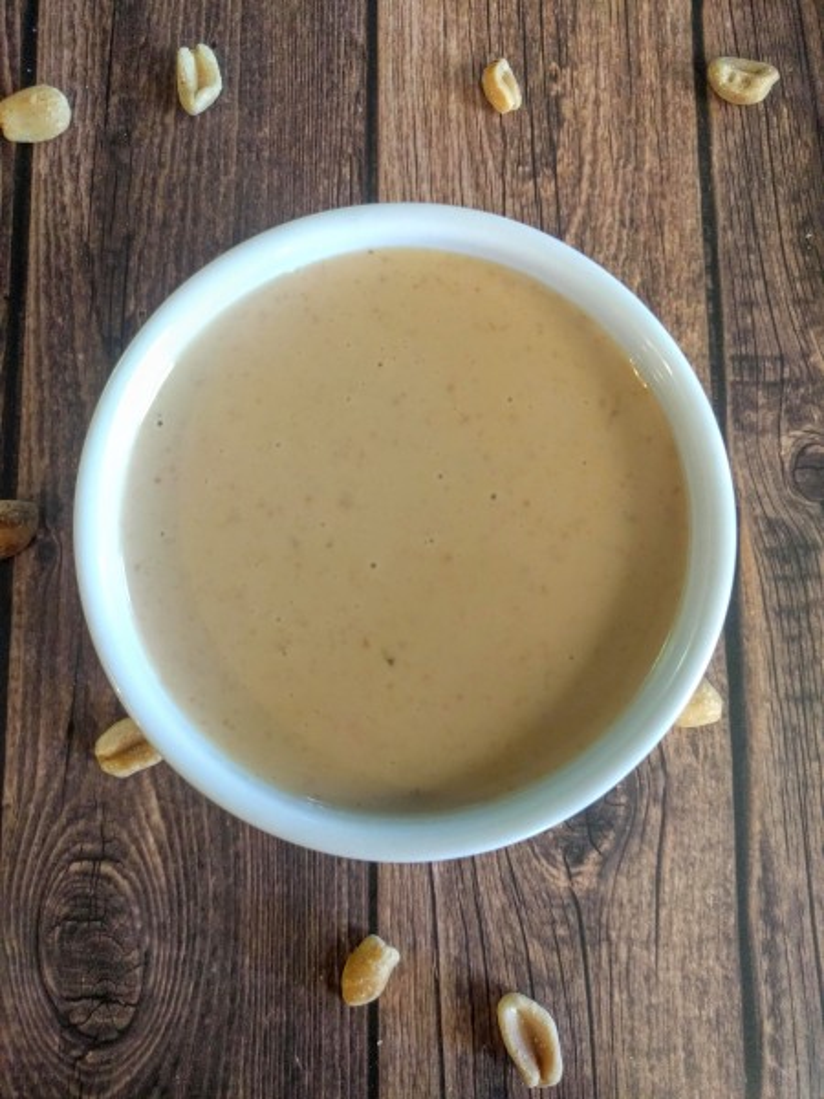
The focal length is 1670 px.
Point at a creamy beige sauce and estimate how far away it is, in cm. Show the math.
Pixel: (403, 530)
Edge pixels: (140, 612), (672, 447)
Span in the image = √((672 - 140)² + (612 - 447)²) = 557 px
Actual span ≈ 8.3 cm
Depth = focal length × actual span / span in the image = 1670 × 8.3 / 557 = 24.9 cm
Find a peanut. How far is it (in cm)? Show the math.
Pixel: (530, 1039)
Edge pixels: (509, 993), (550, 1087)
Span in the image = √((550 - 509)² + (1087 - 993)²) = 103 px
Actual span ≈ 1.6 cm
Depth = focal length × actual span / span in the image = 1670 × 1.6 / 103 = 25.9 cm
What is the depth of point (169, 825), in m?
0.267
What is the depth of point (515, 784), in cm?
24.8
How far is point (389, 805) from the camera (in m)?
0.248
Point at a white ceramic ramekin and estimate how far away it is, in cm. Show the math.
Pixel: (114, 583)
Edge pixels: (97, 418), (713, 649)
Span in the image = √((713 - 97)² + (649 - 418)²) = 658 px
Actual span ≈ 9.7 cm
Depth = focal length × actual span / span in the image = 1670 × 9.7 / 658 = 24.6 cm
